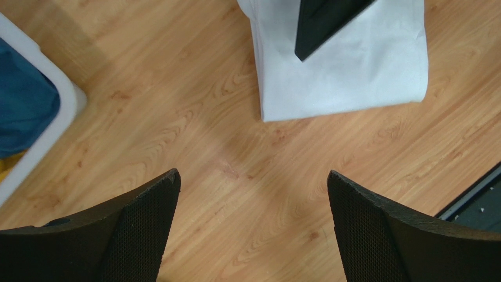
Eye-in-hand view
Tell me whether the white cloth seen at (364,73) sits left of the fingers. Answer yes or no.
no
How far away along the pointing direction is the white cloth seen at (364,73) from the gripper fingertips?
around 7.9 in
